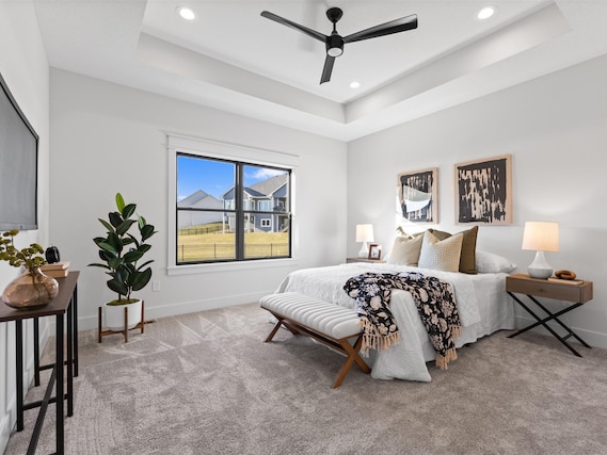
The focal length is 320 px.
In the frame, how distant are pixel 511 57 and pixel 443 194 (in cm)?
174

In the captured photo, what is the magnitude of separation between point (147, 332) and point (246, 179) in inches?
94.6

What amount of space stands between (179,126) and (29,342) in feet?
8.98

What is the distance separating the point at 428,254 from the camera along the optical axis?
355 cm

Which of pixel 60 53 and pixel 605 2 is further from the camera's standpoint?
pixel 60 53

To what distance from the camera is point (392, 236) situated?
4.94 m

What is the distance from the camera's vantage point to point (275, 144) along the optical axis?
492cm

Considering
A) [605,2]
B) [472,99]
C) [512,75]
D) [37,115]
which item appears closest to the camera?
[605,2]

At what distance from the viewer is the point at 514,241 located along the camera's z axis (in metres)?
3.55

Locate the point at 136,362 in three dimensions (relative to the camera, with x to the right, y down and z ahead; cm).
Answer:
(-135, 110, 266)

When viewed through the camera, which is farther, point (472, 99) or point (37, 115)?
point (472, 99)

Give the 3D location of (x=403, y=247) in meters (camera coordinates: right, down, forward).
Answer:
(1.23, 0.25, 3.92)

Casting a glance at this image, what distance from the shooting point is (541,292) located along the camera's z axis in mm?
2881

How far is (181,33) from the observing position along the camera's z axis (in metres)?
3.17

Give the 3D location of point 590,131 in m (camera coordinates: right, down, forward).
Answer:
(2.74, -0.92, 2.99)

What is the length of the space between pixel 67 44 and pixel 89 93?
2.15 ft

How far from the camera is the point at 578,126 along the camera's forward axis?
3.07 meters

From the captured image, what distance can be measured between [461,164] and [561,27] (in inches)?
65.2

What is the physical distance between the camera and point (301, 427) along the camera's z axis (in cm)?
178

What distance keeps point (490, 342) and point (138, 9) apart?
4136mm

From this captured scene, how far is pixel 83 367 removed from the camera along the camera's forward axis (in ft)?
8.43

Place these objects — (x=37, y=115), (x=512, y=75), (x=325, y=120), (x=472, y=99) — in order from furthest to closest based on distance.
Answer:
1. (x=325, y=120)
2. (x=472, y=99)
3. (x=512, y=75)
4. (x=37, y=115)

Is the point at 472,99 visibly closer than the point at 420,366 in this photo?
No
